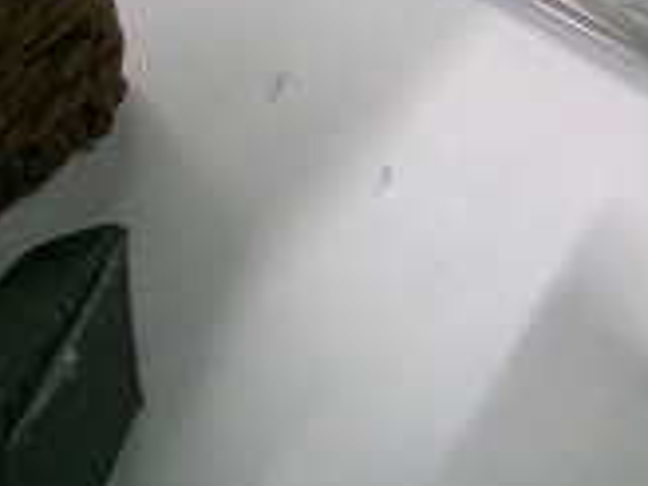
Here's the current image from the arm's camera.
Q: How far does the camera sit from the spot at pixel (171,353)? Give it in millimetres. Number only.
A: 105
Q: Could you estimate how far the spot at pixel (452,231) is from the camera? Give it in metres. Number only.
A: 0.11
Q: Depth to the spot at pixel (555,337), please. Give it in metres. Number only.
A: 0.11
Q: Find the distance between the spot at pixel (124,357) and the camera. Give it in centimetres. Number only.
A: 9
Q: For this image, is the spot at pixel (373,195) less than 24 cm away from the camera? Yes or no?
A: Yes
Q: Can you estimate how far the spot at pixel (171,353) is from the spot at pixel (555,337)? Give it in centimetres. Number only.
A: 5
